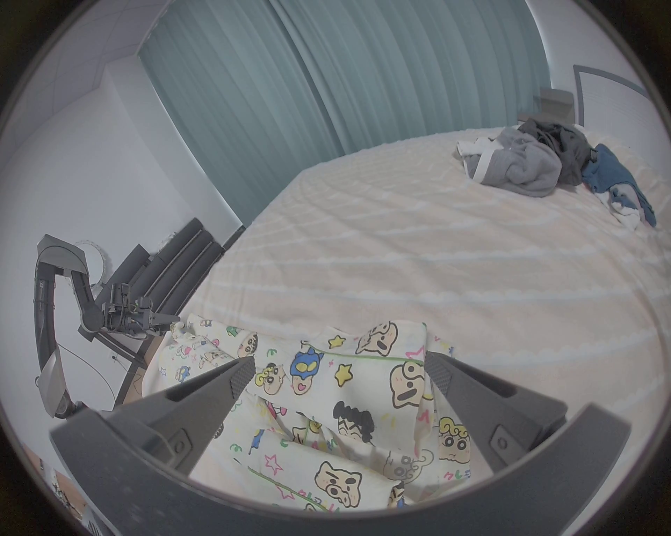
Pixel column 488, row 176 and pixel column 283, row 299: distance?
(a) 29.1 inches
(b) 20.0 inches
b
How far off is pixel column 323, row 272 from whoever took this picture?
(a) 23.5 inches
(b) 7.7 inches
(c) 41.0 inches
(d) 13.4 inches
d
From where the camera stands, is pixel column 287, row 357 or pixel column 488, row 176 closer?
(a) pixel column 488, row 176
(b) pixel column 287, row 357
b
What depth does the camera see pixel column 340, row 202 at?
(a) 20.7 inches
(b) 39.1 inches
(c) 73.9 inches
a
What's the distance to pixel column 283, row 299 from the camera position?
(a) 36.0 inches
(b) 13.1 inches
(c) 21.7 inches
b
